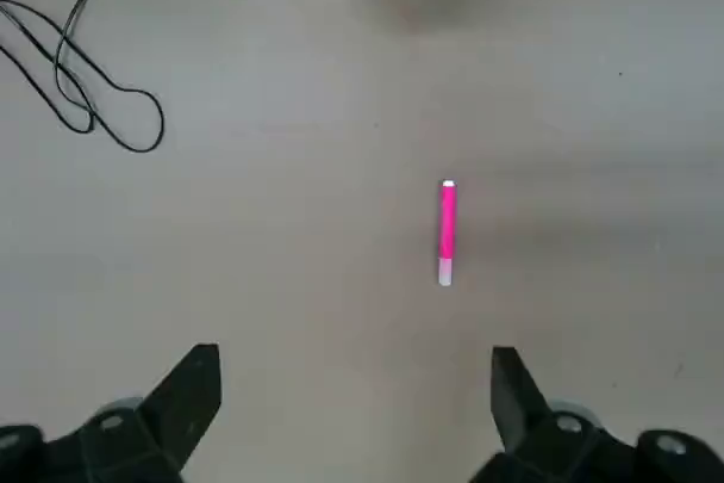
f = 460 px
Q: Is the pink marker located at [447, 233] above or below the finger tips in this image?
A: Above.
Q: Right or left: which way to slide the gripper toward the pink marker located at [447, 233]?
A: Right.
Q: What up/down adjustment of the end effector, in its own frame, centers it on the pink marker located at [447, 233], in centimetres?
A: 4 cm down.
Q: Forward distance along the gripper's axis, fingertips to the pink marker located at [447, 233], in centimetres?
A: 42 cm.
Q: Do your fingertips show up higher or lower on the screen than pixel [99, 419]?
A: Higher.
